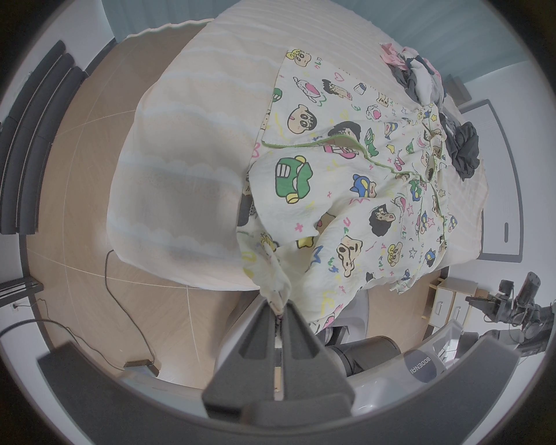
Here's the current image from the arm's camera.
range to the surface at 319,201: 6.1 in.
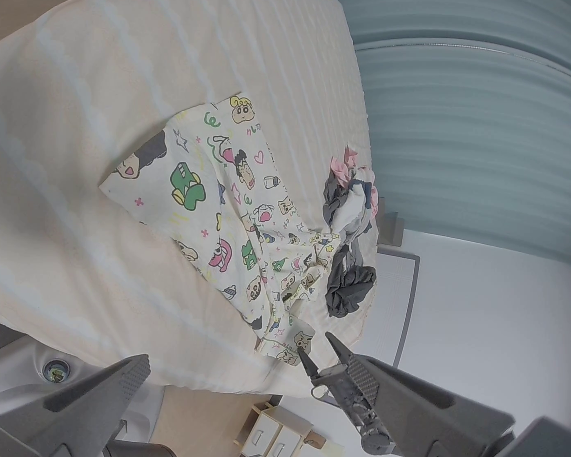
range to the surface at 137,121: 6.7 in.
